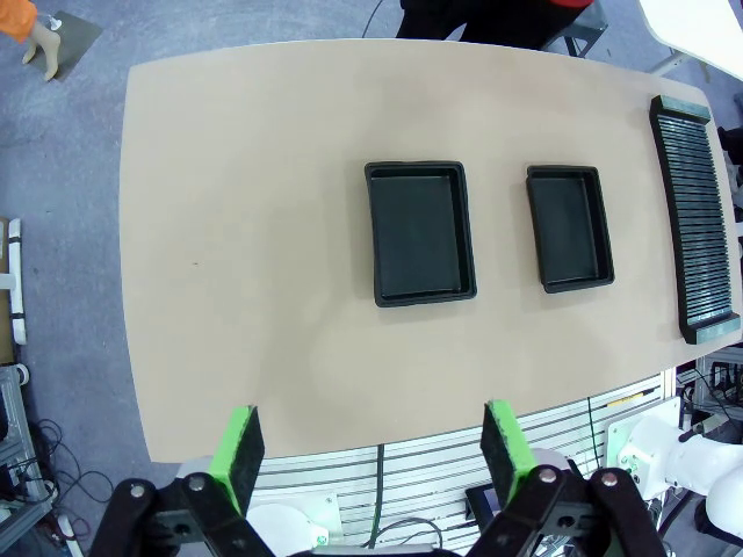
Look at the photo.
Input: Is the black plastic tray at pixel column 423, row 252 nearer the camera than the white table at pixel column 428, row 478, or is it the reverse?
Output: the black plastic tray
